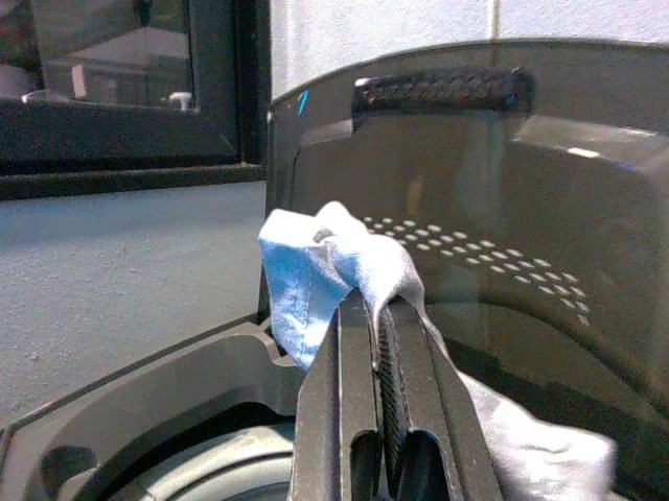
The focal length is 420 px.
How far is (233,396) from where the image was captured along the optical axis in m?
0.46

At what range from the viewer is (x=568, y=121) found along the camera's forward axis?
279mm

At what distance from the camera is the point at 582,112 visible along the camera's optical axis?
274 mm

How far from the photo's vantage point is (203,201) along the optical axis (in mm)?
620

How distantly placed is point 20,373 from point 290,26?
0.57 m

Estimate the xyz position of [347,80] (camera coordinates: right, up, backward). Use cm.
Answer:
(1.2, 15.2, -38.9)

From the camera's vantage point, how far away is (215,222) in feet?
2.10

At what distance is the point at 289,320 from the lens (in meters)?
0.14

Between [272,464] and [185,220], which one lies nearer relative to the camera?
[272,464]

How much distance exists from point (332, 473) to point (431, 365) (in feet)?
0.09

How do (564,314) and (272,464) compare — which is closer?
(564,314)

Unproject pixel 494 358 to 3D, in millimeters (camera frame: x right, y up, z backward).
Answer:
(130, -92, -343)

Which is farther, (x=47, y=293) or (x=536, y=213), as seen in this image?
(x=47, y=293)

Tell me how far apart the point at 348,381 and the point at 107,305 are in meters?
0.56

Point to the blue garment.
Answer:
(313, 267)

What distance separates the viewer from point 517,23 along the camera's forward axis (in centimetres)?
38.7

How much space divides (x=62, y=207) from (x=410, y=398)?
1.774 ft

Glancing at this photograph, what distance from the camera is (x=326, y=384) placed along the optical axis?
0.07 m
